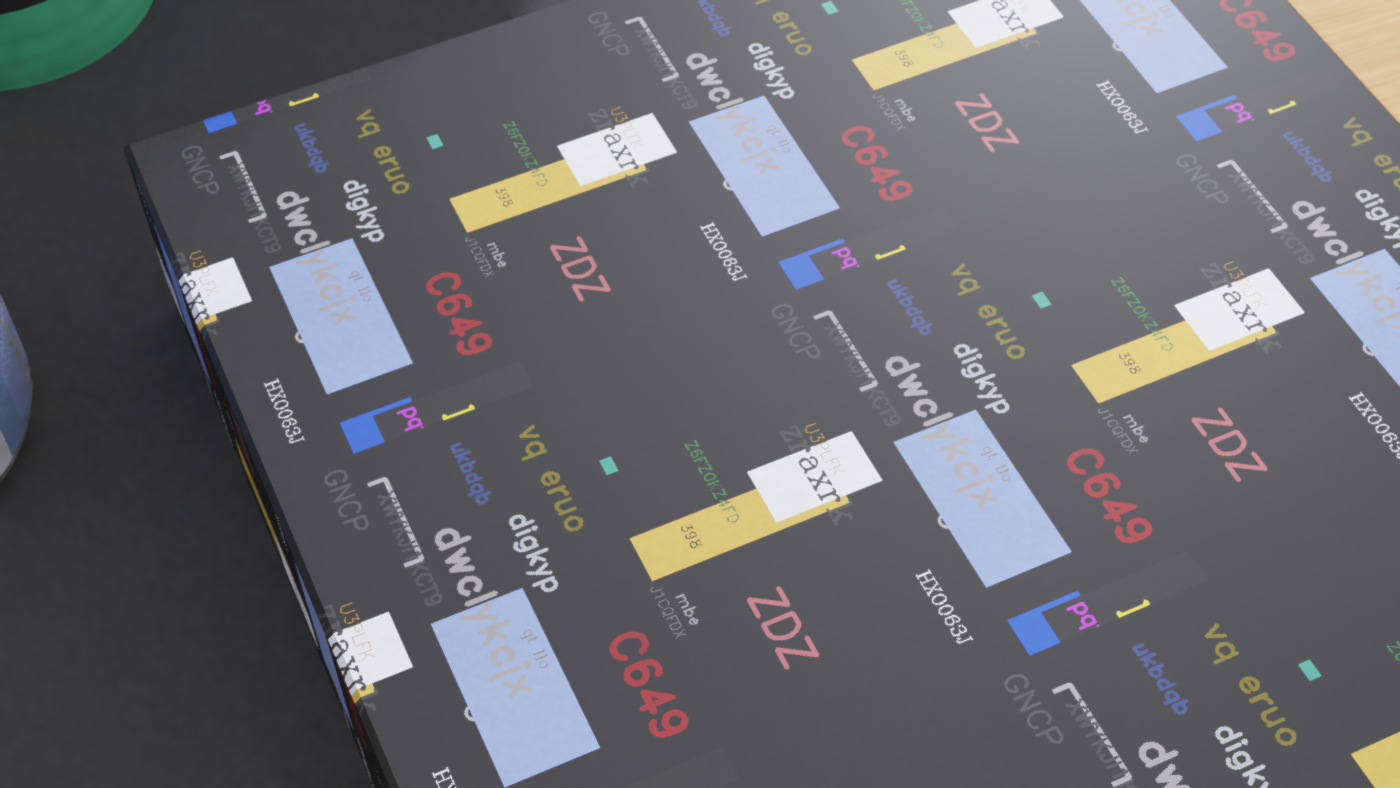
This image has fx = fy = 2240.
Q1. i need the depth for pixel (1395, 112)
(A) 552.1 centimetres
(B) 259.7 centimetres
(C) 122.1 centimetres
(D) 1174.0 centimetres
A1. C

Q2. i need the depth for pixel (21, 766)
(A) 27.2 centimetres
(B) 51.7 centimetres
(C) 14.3 centimetres
A2. A

Q3. i need the depth for pixel (1377, 668)
(A) 23.8 centimetres
(B) 37.4 centimetres
A3. A

Q4. i need the depth for pixel (670, 305)
(A) 13.0 centimetres
(B) 27.0 centimetres
A4. B

